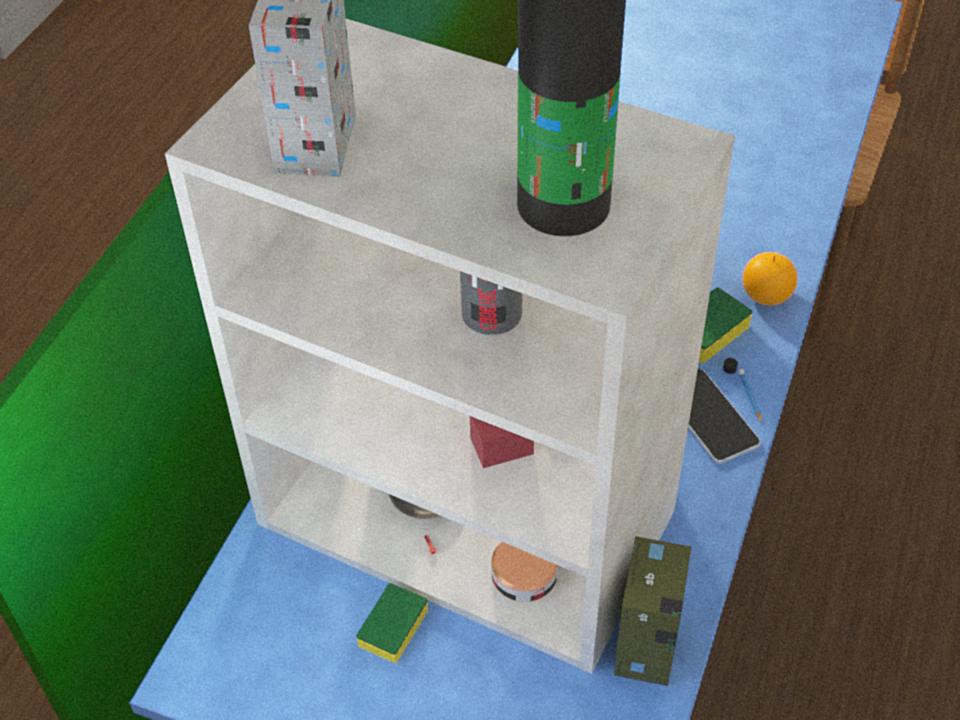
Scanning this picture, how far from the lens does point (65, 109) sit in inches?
151.65

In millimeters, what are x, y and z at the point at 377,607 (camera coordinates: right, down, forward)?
(-129, 311, 1699)

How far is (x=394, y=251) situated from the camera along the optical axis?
5.032 ft

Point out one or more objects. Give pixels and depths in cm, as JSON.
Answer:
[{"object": "sponge", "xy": [392, 622], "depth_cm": 168.5}, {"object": "box", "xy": [304, 83], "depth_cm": 122.0}]

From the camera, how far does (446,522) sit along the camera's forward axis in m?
1.795

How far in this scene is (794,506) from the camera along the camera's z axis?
9.575ft

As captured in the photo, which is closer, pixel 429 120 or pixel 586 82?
pixel 586 82

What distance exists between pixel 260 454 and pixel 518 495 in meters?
0.357

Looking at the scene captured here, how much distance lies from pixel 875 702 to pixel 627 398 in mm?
1587

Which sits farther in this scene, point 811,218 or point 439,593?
point 811,218

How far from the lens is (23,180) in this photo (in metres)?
3.655

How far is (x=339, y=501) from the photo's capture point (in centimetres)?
182.0

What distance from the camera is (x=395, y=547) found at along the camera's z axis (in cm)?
177.1

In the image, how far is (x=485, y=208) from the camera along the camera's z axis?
127.0cm

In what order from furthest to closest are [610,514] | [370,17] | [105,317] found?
[370,17] > [105,317] > [610,514]

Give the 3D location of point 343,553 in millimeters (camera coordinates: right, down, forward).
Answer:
(-178, 253, 1766)

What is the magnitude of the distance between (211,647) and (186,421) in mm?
321

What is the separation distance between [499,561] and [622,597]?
16.1 cm
